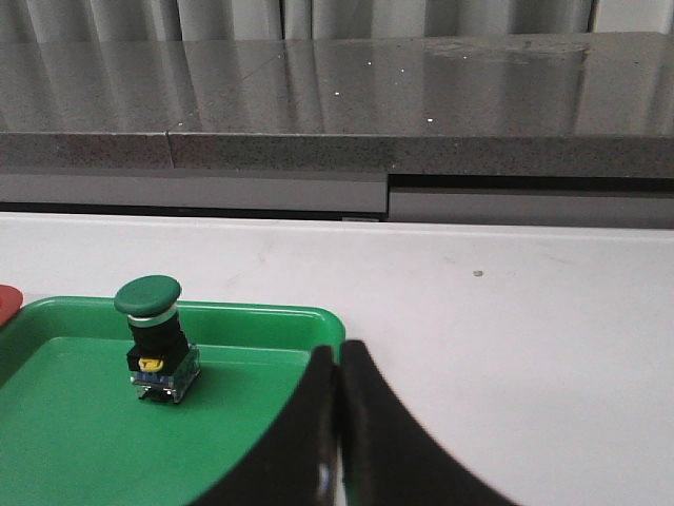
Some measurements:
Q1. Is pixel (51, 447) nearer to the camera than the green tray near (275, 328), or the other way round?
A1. Pixel (51, 447) is in front.

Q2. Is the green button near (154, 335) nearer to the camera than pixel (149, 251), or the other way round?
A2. The green button near (154, 335) is in front.

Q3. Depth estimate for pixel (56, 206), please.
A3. Roughly 61.0 cm from the viewpoint.

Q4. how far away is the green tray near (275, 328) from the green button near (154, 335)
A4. 9.2 cm or so.

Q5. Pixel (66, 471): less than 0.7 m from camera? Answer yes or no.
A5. Yes

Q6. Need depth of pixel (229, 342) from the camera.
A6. I'd say 38.6 cm.

